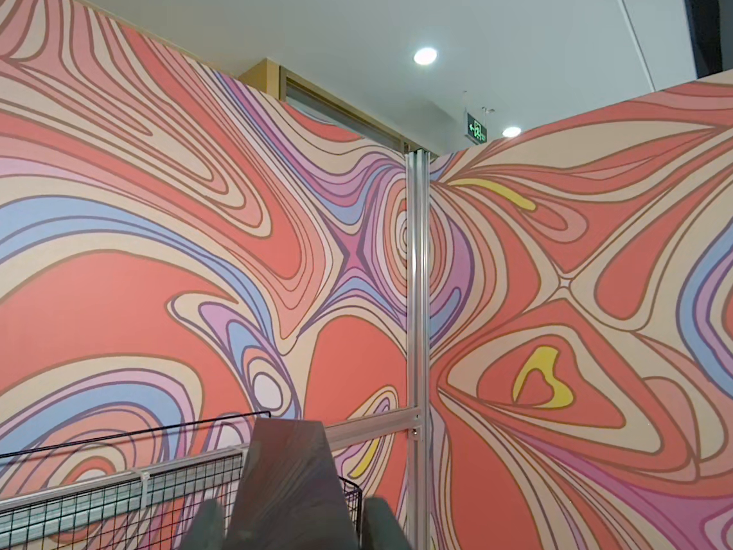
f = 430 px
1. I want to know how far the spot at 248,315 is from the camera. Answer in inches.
The spot at 248,315 is at a depth of 23.5 inches.
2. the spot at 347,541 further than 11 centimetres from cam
No
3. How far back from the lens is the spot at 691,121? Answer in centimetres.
The spot at 691,121 has a depth from the camera of 69.8 centimetres.
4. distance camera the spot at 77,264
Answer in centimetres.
Relative to the camera, the spot at 77,264 sits at a depth of 41.2 centimetres.
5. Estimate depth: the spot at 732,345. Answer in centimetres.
In camera coordinates, the spot at 732,345 has a depth of 65.7 centimetres.
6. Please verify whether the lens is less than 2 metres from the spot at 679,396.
Yes
